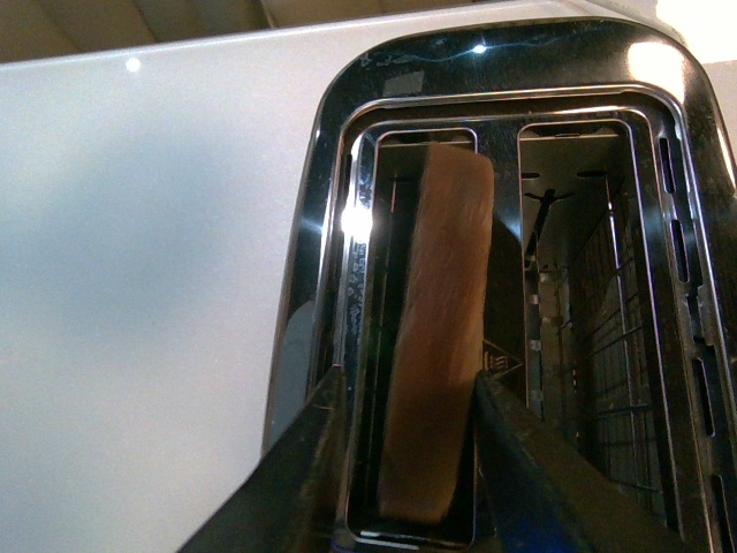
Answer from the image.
How far is the slice at (443, 289) from me, looking through this camera?
(a) 68 mm (b) 118 mm (c) 23 mm (d) 40 mm
(b)
distance from camera to the surface at (671, 492)?
(a) 124 mm (b) 240 mm
(a)
Depth of the surface at (560, 199) from the viewer?
(a) 110 mm (b) 211 mm (c) 778 mm (d) 405 mm
(b)
Estimate the distance between the camera and the surface at (402, 346).
(a) 116 mm (b) 171 mm
(a)
Distance between the slice at (443, 289) and the surface at (402, 346) please
(a) 18 mm (b) 36 mm
(a)
I need to know: is the surface at (326, 277) nearer the camera than the surface at (230, 509) is?
(a) No (b) Yes
(a)
When you look at this photo, can you tell me which of the two, the surface at (356, 176) or the surface at (221, 158), is positioned farther away from the camera that took it?
(a) the surface at (356, 176) (b) the surface at (221, 158)
(b)
